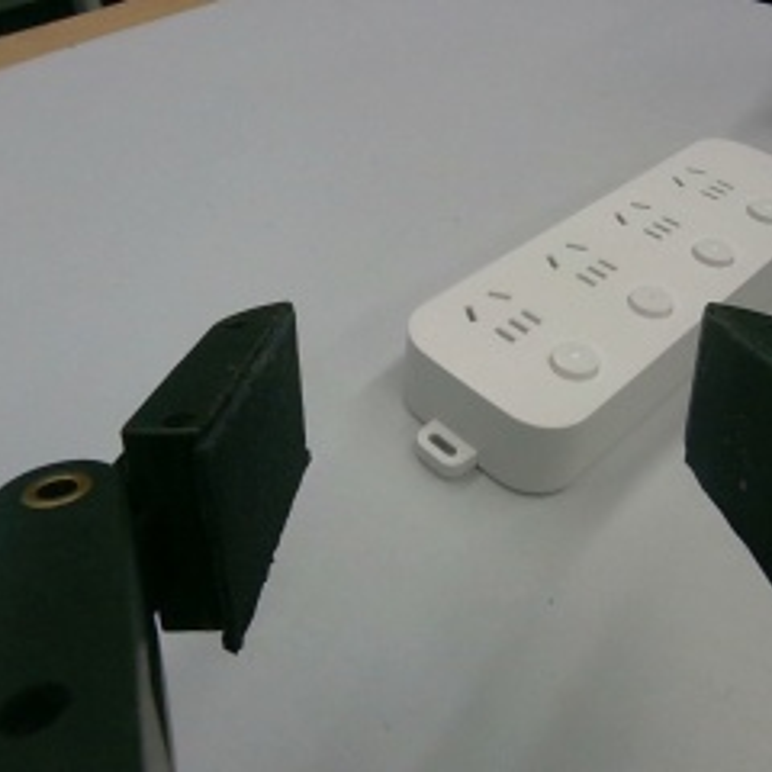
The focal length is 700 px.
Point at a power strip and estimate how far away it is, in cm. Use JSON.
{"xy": [551, 345], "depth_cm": 22.0}
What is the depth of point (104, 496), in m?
0.072
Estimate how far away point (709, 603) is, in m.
0.193
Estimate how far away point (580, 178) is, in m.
0.355
